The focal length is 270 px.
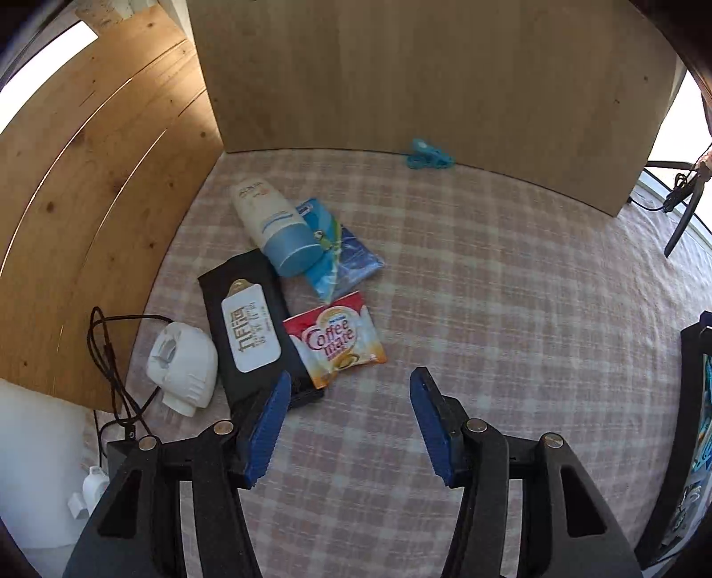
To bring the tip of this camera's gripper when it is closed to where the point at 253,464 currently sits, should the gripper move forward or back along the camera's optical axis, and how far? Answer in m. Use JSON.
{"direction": "back", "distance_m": 0.066}

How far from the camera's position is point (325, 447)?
16.1 centimetres

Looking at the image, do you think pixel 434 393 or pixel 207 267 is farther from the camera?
pixel 207 267

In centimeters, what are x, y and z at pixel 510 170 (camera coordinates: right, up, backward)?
(16.1, 13.3, -22.1)

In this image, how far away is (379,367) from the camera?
0.177 metres

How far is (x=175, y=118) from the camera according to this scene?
0.203 meters

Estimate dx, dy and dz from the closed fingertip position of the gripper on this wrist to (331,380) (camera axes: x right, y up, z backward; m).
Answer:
(-0.013, -0.017, -0.043)

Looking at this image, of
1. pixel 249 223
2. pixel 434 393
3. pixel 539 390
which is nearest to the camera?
pixel 434 393

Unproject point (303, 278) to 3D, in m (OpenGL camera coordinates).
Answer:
(-0.037, 0.017, -0.204)

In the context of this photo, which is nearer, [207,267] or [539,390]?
[539,390]

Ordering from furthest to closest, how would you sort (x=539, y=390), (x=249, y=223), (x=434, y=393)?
(x=249, y=223) → (x=539, y=390) → (x=434, y=393)

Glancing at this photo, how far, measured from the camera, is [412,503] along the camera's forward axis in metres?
0.142

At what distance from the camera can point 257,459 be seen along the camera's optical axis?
0.222 feet

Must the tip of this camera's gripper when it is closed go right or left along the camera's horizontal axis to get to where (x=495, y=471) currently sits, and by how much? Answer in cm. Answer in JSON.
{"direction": "right", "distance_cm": 3.7}

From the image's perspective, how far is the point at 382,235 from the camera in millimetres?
213

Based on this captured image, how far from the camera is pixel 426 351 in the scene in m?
0.179

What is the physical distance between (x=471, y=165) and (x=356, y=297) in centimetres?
18.2

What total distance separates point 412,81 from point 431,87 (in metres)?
0.017

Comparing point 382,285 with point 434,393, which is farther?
point 382,285

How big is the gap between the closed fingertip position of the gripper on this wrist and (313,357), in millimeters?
52

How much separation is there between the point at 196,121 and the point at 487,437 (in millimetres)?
379

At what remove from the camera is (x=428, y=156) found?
225 millimetres

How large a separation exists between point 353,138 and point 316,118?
0.042 meters

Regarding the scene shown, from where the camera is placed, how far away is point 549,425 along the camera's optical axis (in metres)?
0.149

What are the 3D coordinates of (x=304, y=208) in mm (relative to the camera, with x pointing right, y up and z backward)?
(-41, 79, -222)

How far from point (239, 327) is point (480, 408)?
0.177m

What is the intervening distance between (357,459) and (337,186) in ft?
0.731
